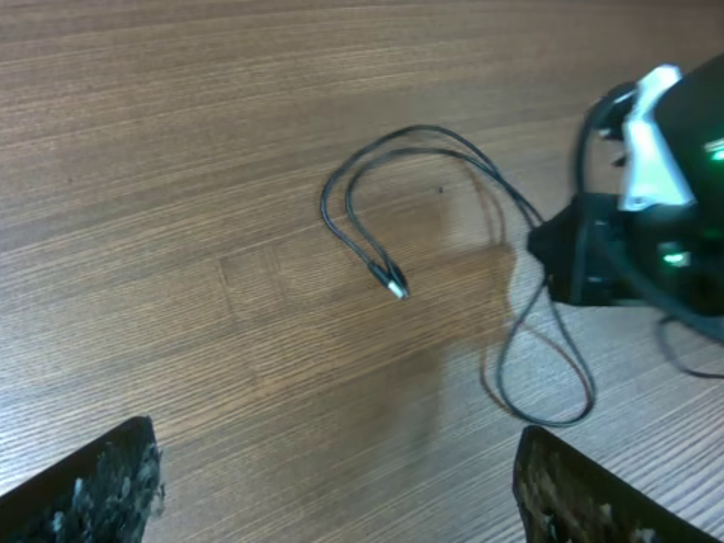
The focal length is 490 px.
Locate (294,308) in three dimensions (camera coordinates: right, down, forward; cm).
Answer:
(-4.5, 2.5, 32.5)

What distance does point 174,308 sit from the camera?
300mm

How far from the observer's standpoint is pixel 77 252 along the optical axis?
290 mm

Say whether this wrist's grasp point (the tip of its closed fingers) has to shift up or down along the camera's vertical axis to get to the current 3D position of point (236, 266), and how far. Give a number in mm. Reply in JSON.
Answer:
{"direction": "up", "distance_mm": 37}

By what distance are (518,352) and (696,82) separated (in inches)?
8.70

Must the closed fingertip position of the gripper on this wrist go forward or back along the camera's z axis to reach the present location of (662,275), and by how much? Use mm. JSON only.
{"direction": "forward", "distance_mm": 160}

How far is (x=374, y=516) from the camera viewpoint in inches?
11.97

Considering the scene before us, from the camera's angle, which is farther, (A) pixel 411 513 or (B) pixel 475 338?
(B) pixel 475 338

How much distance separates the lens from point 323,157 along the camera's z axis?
1.198 feet

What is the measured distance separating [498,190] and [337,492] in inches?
10.43

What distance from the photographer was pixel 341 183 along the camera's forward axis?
0.36 metres

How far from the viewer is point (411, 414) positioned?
331 mm

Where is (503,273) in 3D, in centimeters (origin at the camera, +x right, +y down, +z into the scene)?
(11.0, 0.2, 38.9)

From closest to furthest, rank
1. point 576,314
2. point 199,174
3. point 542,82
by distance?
point 199,174
point 576,314
point 542,82

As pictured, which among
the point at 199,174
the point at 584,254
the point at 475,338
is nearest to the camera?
the point at 584,254

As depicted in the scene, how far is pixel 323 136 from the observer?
0.37m

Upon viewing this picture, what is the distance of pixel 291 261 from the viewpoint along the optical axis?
334 millimetres

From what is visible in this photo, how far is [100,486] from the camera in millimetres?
72

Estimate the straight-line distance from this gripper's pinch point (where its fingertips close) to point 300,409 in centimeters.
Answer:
22.2

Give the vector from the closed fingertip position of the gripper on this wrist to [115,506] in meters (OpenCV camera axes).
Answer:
(-0.036, 0.004, -0.017)

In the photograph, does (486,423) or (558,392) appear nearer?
(486,423)

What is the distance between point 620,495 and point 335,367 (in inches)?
10.35

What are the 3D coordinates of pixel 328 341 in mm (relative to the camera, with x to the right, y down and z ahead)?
(-23, 47, 326)

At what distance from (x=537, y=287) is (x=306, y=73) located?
0.818ft

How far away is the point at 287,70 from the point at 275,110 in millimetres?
39

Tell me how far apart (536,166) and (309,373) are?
0.885 ft

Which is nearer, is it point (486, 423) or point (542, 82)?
point (486, 423)
